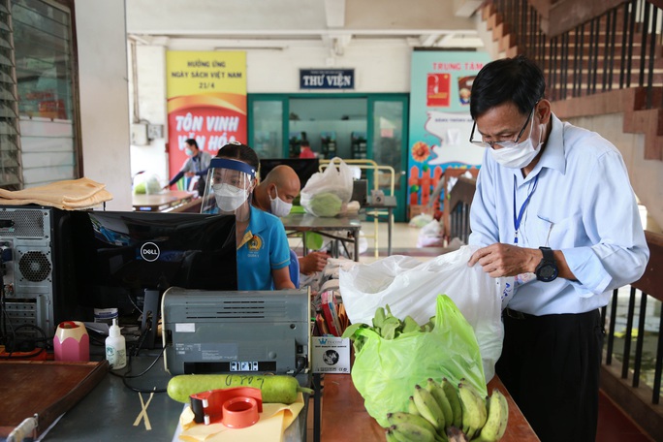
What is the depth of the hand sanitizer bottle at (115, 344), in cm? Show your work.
Edge pixels: (113, 318), (117, 369)
True size ≈ 14.4 cm
Apparent size = √((117 − 113)² + (369 − 318)²) = 51 px
Focal length ≈ 560 px
Depth = focal length × true size ÷ apparent size = 560 × 14.4 ÷ 51 = 158.1 cm
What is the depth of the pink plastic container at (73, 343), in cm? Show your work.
Edge pixels: (71, 320), (71, 361)
True size ≈ 11.6 cm
Apparent size = 361 − 320 = 41 px
Depth = focal length × true size ÷ apparent size = 560 × 11.6 ÷ 41 = 158.4 cm
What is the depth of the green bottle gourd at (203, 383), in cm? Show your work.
Edge pixels: (166, 388), (310, 389)
True size ≈ 34.3 cm
Apparent size = √((310 − 166)² + (389 − 388)²) = 144 px
Depth = focal length × true size ÷ apparent size = 560 × 34.3 ÷ 144 = 133.4 cm
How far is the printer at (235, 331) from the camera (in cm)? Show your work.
Edge pixels: (161, 331), (310, 331)
True size ≈ 38.3 cm
Apparent size = 310 − 161 = 149 px
Depth = focal length × true size ÷ apparent size = 560 × 38.3 ÷ 149 = 143.9 cm
